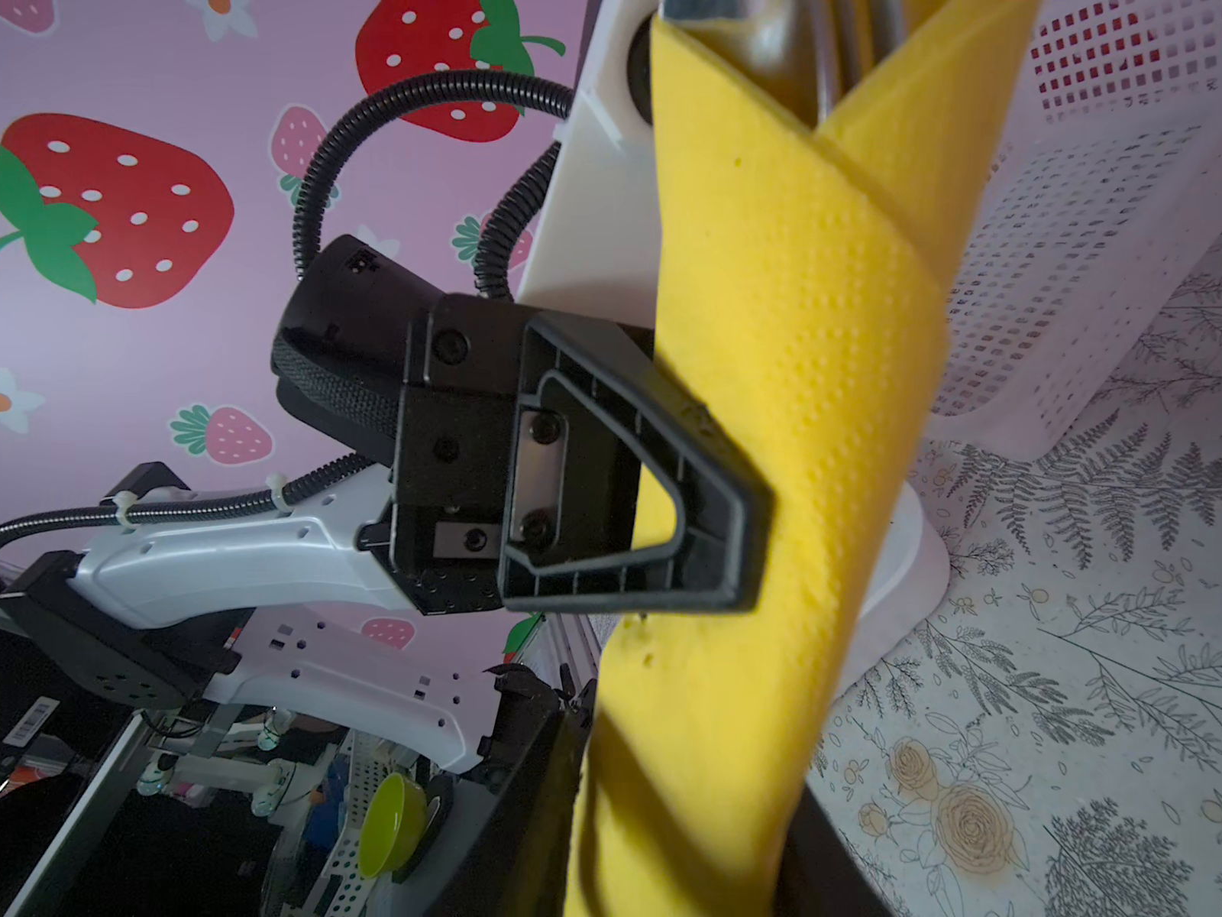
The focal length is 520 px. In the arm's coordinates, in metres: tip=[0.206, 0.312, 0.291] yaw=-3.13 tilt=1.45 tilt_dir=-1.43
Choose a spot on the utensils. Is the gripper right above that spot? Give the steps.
Utensils: at (777, 48)
Spot straight below the gripper: (648, 741)
Gap right in the image ≈ 0.081 m
Gap up in the image ≈ 0.034 m
Image right, in the arm's axes = (cos(yaw), sin(yaw)) = (cos(-3.13), sin(-3.13)) = (-1.000, -0.012)
Image up, in the arm's axes = (-sin(yaw), cos(yaw)) = (0.012, -1.000)
Move = gap right * image right + gap up * image up = 0.081 * (-1.000, -0.012) + 0.034 * (0.012, -1.000) = (-0.081, -0.035) m
Target = tip + move = (0.206, 0.312) + (-0.081, -0.035) = (0.125, 0.277) m
Distance to move = sqrt((-0.081)^2 + (-0.035)^2) = 0.088 m
Lined up (within 0.02 m)? 0.088 >= 0.02, so no
